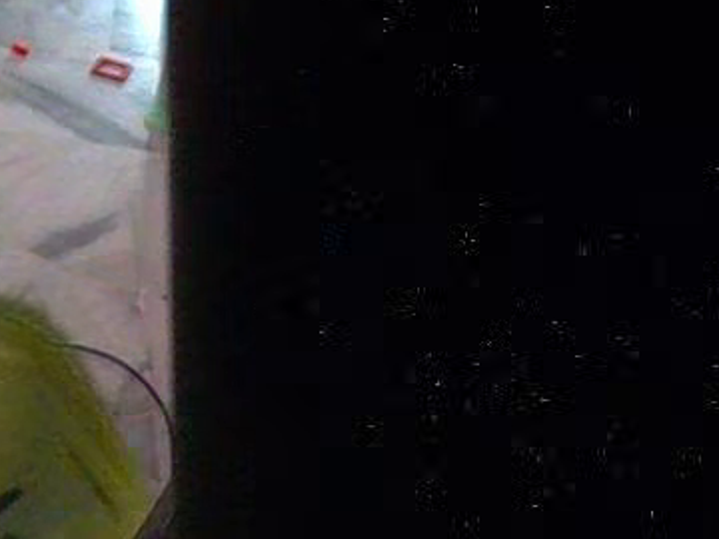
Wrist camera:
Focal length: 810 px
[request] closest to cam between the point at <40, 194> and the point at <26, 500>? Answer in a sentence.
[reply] Checking the point at <40, 194> against the point at <26, 500>, the one with less depth is the point at <26, 500>.
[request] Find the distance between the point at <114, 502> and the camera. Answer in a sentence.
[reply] The range from the camera to the point at <114, 502> is 550 mm.
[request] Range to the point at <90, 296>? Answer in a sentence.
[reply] In camera coordinates, the point at <90, 296> has a depth of 1140 mm.
